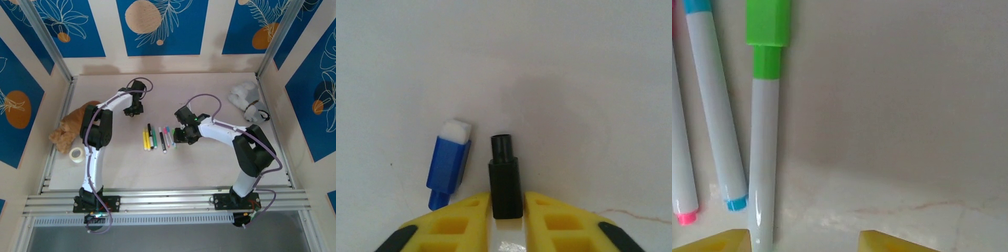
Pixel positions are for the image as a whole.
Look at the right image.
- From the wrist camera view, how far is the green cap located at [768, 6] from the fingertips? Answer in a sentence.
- Distance from the claw tips to the green cap located at [768, 6] is estimated at 7.2 cm.
